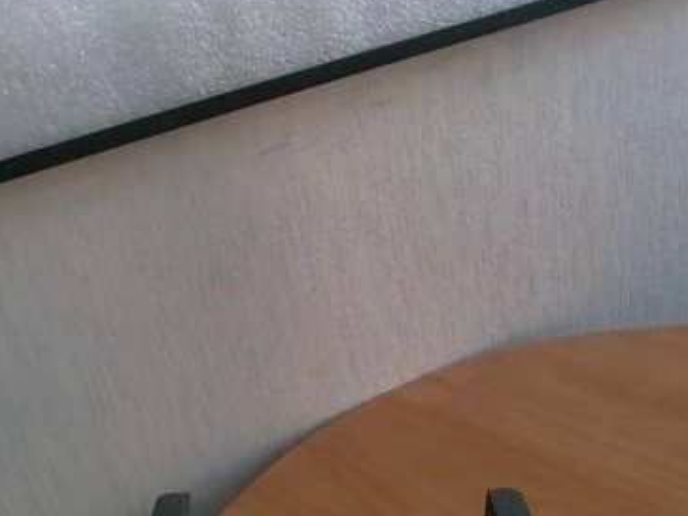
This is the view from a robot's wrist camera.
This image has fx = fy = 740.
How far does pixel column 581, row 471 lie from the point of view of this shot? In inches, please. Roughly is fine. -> Looks like 18 inches.
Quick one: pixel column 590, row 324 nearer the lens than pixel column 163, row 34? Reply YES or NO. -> NO
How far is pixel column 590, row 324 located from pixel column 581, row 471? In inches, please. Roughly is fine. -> Approximately 9 inches.
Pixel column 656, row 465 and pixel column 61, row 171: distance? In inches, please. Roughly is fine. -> About 15 inches, straight-line.
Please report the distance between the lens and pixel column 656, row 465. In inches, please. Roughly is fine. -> It's roughly 17 inches from the lens.
